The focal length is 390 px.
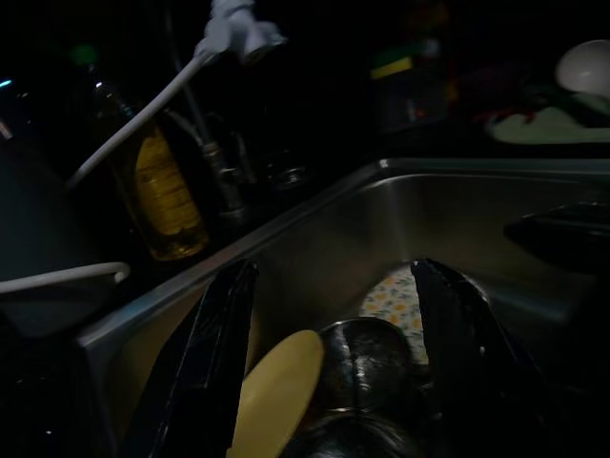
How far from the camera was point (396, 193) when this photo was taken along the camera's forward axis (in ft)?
1.980

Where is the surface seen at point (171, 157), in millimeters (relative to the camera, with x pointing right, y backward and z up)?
(-164, -466, 84)

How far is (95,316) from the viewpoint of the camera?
431 millimetres

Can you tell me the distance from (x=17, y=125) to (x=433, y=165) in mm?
508

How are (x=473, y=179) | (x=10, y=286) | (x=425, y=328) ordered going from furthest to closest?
1. (x=473, y=179)
2. (x=10, y=286)
3. (x=425, y=328)

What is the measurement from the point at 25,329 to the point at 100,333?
0.068m

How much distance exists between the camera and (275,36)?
0.394 meters

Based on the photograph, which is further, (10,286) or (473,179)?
(473,179)

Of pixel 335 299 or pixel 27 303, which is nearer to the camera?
pixel 27 303

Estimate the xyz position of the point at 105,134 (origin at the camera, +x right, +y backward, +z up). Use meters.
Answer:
(-0.226, -0.431, 0.104)

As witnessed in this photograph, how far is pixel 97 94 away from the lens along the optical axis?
42.2cm

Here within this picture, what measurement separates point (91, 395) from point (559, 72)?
2.290 feet

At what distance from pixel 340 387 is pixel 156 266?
271 millimetres

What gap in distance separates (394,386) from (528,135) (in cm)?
35.8

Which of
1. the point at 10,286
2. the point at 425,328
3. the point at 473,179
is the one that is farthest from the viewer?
the point at 473,179

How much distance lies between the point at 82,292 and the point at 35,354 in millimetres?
71

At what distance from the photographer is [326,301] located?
59.2 cm

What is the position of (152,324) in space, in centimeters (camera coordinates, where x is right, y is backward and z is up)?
(-17.4, -43.2, -10.9)

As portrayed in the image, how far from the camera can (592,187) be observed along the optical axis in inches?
16.69

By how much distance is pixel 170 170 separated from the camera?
46.7 cm

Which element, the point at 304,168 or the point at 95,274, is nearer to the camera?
the point at 95,274

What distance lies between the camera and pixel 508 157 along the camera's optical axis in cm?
50.3

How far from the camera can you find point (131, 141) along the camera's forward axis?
1.433ft
